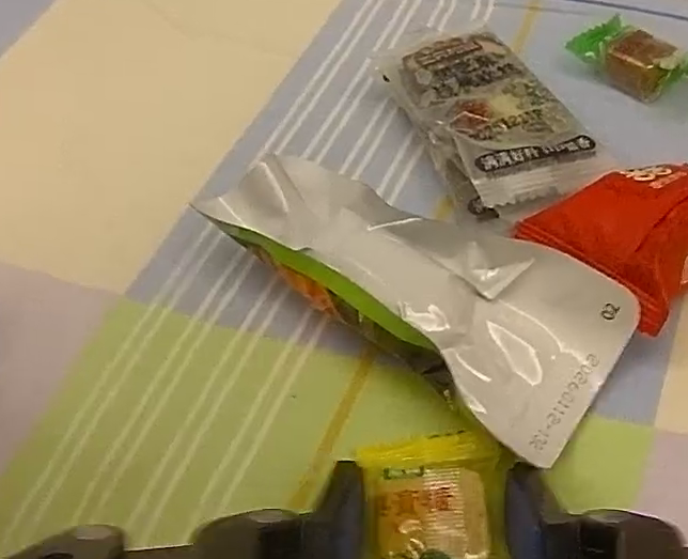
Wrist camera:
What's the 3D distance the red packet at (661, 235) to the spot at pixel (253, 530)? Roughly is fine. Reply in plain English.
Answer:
I'd say 129 mm.
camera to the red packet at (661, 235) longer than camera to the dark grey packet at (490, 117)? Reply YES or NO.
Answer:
NO.
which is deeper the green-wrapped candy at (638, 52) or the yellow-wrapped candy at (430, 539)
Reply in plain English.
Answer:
The green-wrapped candy is deeper.
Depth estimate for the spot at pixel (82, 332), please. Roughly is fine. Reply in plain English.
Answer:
Its depth is about 220 mm.
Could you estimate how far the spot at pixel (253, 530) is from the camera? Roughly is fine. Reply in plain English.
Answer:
I'd estimate 92 mm.
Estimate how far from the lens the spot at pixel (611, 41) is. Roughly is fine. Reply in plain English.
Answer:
The depth is 248 mm.
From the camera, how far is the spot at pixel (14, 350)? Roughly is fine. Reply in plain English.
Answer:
Roughly 221 mm.
